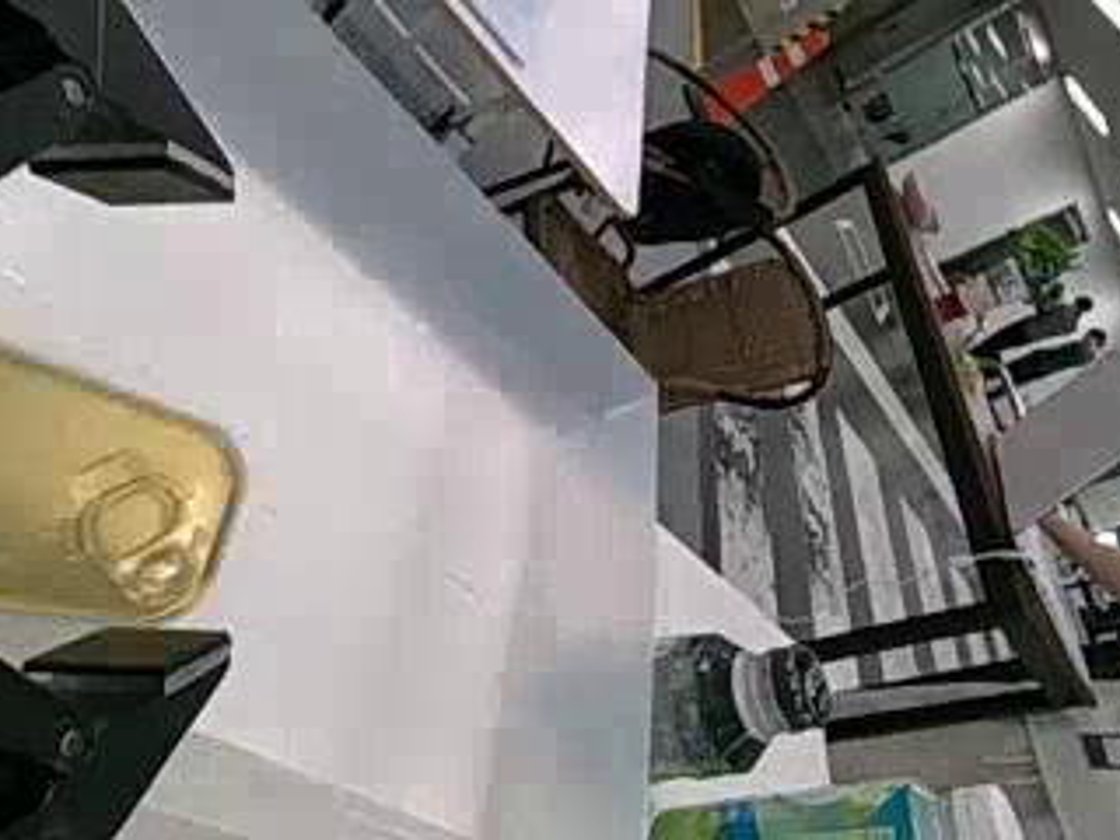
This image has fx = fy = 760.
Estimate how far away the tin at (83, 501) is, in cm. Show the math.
True span ≈ 7.9 cm
Edge pixels: (76, 619), (92, 378)
Span in the image = √((92 − 76)² + (619 − 378)²) = 242 px
Depth = focal length × true span / span in the image = 760 × 7.9 / 242 = 24.8 cm
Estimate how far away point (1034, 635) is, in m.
1.07
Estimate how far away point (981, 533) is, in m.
1.15
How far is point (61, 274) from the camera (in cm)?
26.9
